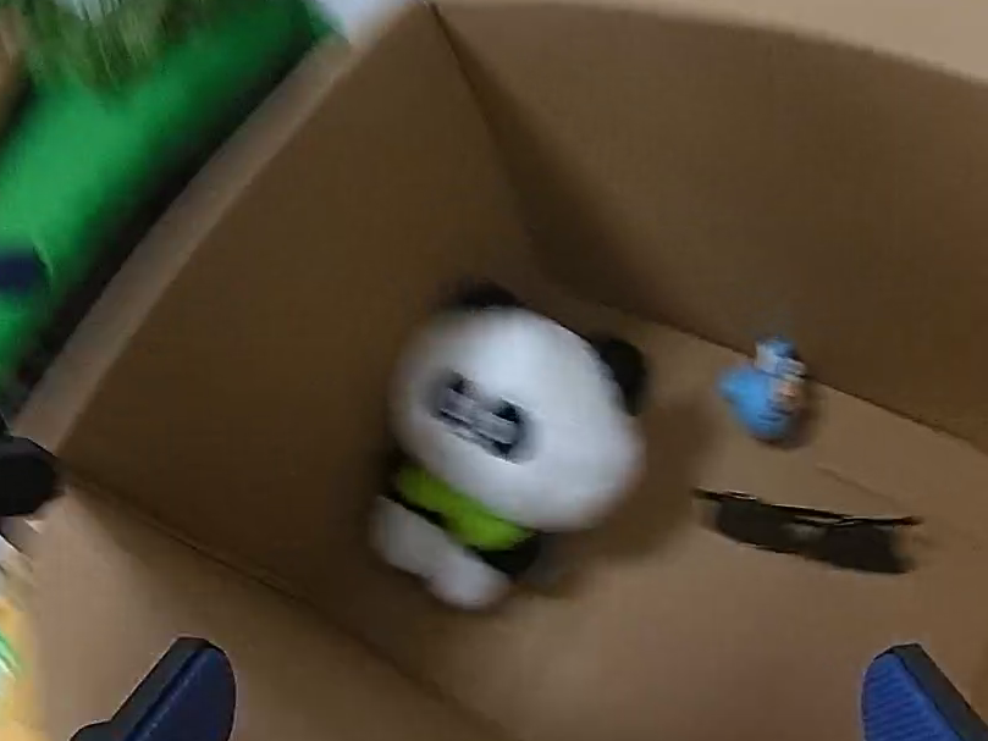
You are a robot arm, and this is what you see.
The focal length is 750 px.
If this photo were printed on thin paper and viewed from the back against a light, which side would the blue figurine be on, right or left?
left
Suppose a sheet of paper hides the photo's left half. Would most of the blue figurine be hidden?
no
